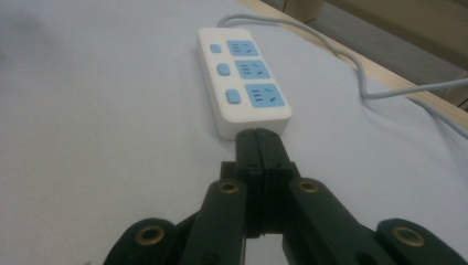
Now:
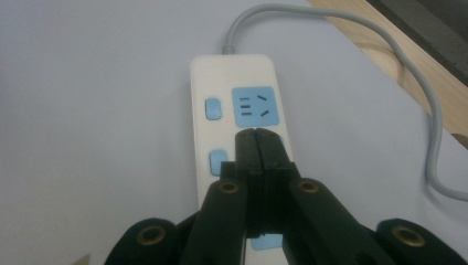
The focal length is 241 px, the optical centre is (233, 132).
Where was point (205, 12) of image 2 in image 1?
[200, 19]
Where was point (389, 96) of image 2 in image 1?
[328, 60]
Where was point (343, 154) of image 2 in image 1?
[305, 85]
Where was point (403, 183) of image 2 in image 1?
[348, 100]
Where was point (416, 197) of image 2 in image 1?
[359, 106]
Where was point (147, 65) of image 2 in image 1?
[165, 40]
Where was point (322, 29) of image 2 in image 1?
[278, 29]
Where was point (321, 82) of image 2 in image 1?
[283, 52]
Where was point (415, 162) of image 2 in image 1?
[354, 90]
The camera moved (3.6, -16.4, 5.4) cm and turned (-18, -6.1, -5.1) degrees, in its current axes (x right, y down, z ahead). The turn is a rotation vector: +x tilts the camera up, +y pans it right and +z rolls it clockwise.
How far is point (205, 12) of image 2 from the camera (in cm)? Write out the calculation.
In image 1: (200, 19)
Lens distortion: small
Without the rotation = (200, 19) rotated by (18, 6.1, 5.1) degrees = (238, -94)
Shift in y = -94 - 12 = -106 px
Pixels from centre = -94 - 132 = -226 px
Depth = (focal length * move down - pixels from centre * move ahead) / shift = (241 * (-16.4) - (-226) * 5.4) / (-106) = (-3952.4 - (-1220.4)) / (-106) = -2732 / (-106) = 25.8 cm
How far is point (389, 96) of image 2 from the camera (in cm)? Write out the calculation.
In image 1: (328, 60)
Lens distortion: small
Without the rotation = (328, 60) rotated by (18, 6.1, 5.1) degrees = (389, -29)
Shift in y = -29 - 96 = -125 px
Pixels from centre = -29 - 132 = -161 px
Depth = (focal length * move down - pixels from centre * move ahead) / shift = (241 * (-16.4) - (-161) * 5.4) / (-125) = (-3952.4 - (-869.4)) / (-125) = -3083 / (-125) = 24.7 cm
